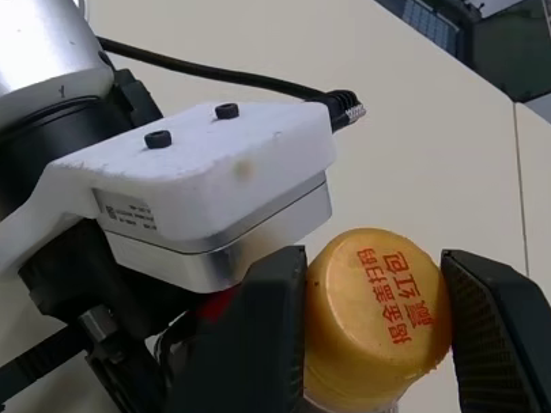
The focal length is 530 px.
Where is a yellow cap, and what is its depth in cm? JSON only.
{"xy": [376, 294], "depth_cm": 9.0}
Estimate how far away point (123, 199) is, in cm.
10.9
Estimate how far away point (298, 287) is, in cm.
8.2
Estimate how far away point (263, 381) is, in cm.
6.2
